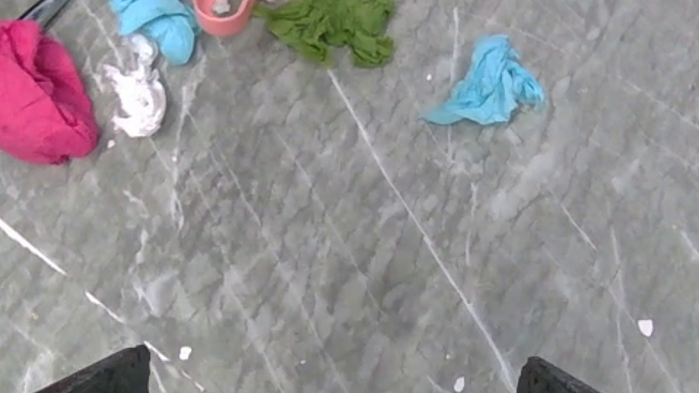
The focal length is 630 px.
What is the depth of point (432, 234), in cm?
34.1
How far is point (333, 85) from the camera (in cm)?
35.3
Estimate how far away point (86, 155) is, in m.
0.330
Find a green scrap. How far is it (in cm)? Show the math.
Position in the image: (326, 21)
Endpoints: (267, 27), (384, 27)
Size in the image = 384 - 267 = 117 px
Physical size ~ 6.5 cm
Distance = focal length * physical size / size in the image = 630 * 6.5 / 117 = 35.0 cm
